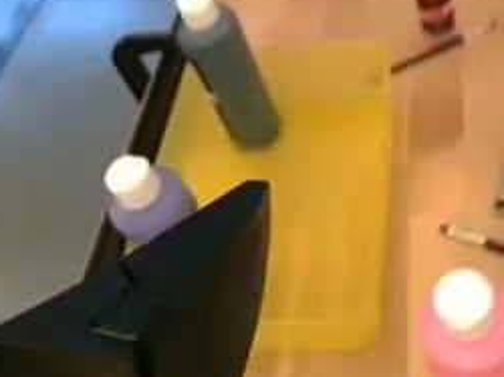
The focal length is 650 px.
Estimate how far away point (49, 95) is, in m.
2.067
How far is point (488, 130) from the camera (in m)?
0.564
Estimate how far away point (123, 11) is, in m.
2.300
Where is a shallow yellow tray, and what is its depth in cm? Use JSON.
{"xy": [327, 162], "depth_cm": 57.4}
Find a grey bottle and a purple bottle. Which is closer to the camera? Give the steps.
Grey bottle: pixel (210, 33), depth: about 50.2 cm
Purple bottle: pixel (152, 204), depth: about 39.7 cm
Compare the depths: 39.7 < 50.2
Closer to the camera: purple bottle
